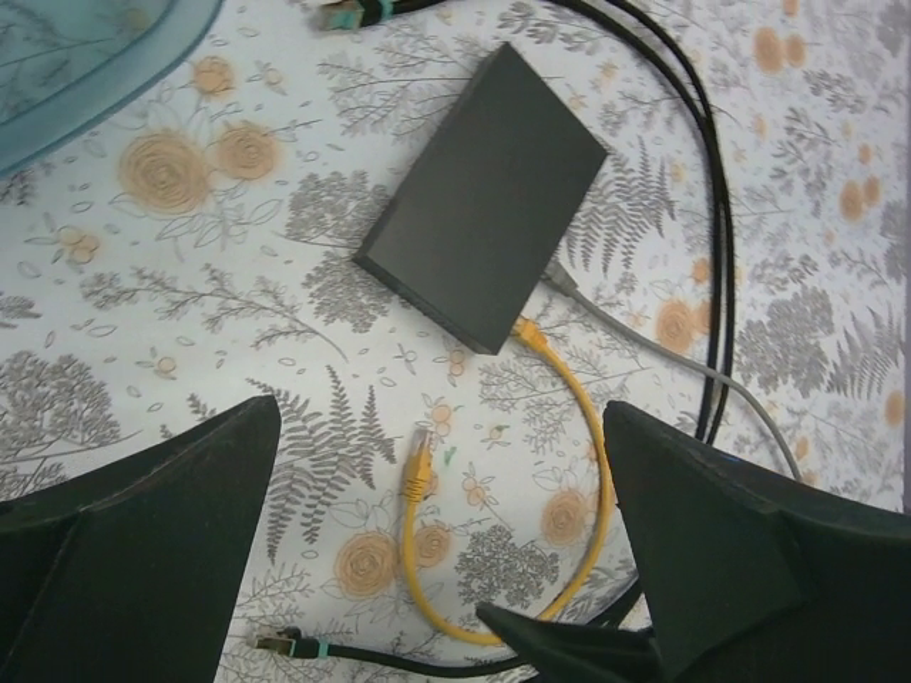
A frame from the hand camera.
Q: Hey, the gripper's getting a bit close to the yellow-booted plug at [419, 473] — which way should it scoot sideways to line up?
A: Left
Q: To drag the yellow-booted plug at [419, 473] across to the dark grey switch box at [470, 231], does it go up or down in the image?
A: Up
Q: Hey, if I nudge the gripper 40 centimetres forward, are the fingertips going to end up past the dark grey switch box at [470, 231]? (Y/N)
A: Y
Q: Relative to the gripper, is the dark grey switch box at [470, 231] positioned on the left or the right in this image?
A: Right
